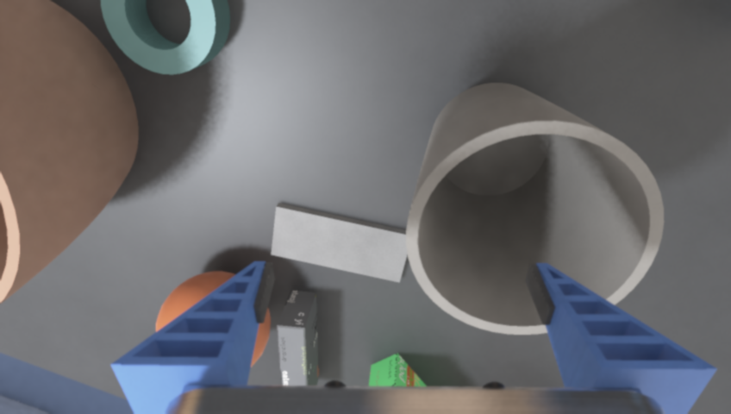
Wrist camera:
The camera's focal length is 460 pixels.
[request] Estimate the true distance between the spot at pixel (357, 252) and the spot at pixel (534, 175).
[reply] Roughly 11.1 cm
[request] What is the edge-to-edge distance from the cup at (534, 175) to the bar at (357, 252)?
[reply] Roughly 3.6 cm
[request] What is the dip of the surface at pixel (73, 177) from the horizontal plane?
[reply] Roughly 87°
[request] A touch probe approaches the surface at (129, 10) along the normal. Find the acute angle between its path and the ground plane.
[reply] Roughly 1°
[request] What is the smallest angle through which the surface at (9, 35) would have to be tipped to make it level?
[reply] Roughly 87°
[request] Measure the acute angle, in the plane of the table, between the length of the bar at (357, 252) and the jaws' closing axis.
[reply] Roughly 10°
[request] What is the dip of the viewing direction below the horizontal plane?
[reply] Roughly 62°
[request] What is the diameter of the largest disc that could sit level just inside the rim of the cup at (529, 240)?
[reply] Roughly 7.6 cm
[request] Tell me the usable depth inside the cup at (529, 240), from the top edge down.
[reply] Roughly 9.5 cm
